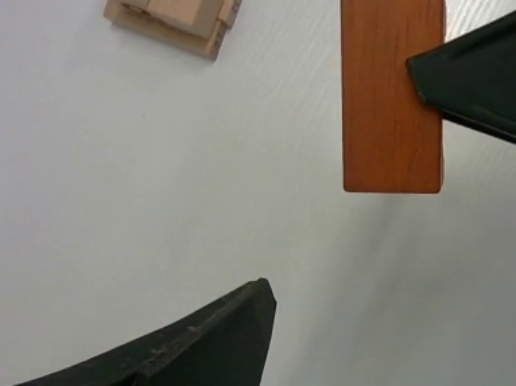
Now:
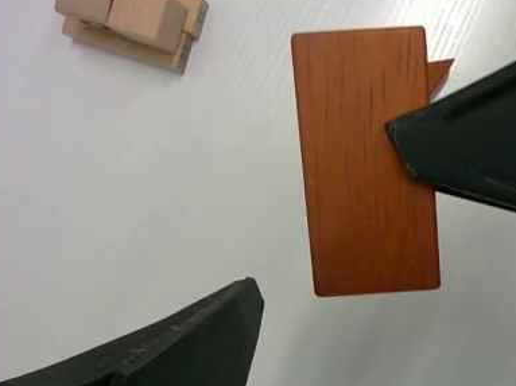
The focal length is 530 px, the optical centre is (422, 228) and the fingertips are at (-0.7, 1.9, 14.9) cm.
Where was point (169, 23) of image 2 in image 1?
[205, 10]
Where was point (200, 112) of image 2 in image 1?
[228, 98]
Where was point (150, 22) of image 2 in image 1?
[188, 8]
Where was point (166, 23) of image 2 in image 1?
[203, 10]
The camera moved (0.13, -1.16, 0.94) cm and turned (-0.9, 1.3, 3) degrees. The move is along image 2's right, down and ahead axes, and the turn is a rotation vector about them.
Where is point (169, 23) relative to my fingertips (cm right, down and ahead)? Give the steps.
Same point in image 1: (205, 10)
Lens distortion: small
With the camera's turn undone = (205, 10) rotated by (0.9, -1.3, -3) degrees = (178, 10)
Shift in y = 10 − 23 = -13 px
Pixels from centre = 10 − 228 = -218 px
Depth = (focal length × move down − pixels from centre × move ahead) / shift = (530 × (-1.16) − (-218) × 0.94) / (-13) = (-614.8 − (-204.92)) / (-13) = -409.88 / (-13) = 31.5 cm
Right of the camera ≈ -15.3 cm
Down from the camera ≈ -12.3 cm
From the fingertips = (right, down, depth) − fingertips = (-15.3, -12.3, 31.5) − (-0.7, 1.9, 14.9) = (-14.6, -14.2, 16.6) cm
Between the fingers? no
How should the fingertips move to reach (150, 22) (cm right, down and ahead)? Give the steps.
Same point in image 1: (188, 8)
Lens distortion: small
With the camera's turn undone = (188, 8) rotated by (0.9, -1.3, -3) degrees = (160, 9)
Shift in y = 9 − 22 = -13 px
Pixels from centre = 9 − 228 = -219 px
Depth = (focal length × move down − pixels from centre × move ahead) / shift = (530 × (-1.16) − (-219) × 0.94) / (-13) = (-614.8 − (-205.86)) / (-13) = -408.94 / (-13) = 31.5 cm
Right of the camera ≈ -16.4 cm
Down from the camera ≈ -12.4 cm
From the fingertips = (right, down, depth) − fingertips = (-16.4, -12.4, 31.5) − (-0.7, 1.9, 14.9) = (-15.7, -14.3, 16.6) cm
Between the fingers? no
